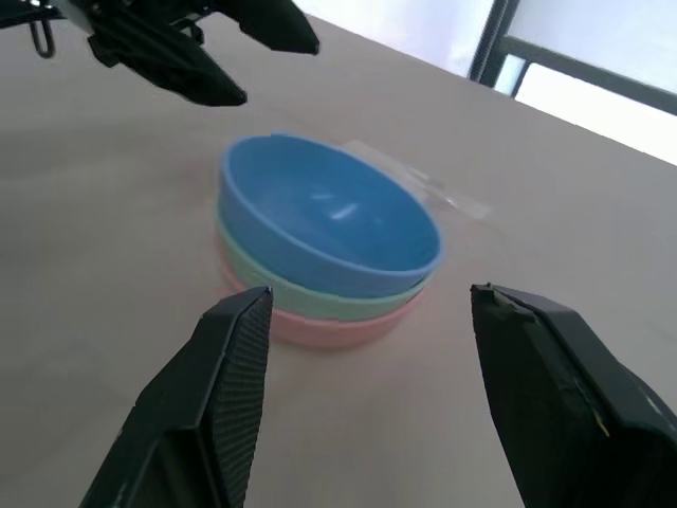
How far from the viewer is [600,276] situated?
0.37 m

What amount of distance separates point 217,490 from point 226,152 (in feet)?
0.67

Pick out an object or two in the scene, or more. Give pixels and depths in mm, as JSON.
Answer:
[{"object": "green bowl", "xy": [316, 296], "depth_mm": 213}, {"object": "blue bowl", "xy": [323, 228], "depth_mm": 305}, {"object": "pink bowl", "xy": [339, 329], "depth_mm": 234}]

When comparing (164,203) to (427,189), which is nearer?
(164,203)

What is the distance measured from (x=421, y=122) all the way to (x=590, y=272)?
0.29 meters

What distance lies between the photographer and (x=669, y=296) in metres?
0.36

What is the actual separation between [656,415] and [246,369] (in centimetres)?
6.3

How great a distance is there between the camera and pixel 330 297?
0.21 metres

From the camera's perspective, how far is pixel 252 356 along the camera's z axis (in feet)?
0.26

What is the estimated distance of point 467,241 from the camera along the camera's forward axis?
37.3 centimetres

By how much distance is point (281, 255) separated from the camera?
0.21m

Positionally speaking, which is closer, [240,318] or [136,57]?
[240,318]

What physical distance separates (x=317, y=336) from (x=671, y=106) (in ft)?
2.87

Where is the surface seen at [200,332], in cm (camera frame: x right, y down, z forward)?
(-2.3, 1.4, 7.4)

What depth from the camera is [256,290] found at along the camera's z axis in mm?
96

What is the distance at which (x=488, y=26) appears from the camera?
35.18 inches

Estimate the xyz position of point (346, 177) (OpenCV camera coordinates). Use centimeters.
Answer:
(1.0, -5.5, 30.4)

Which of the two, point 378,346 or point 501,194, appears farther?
point 501,194
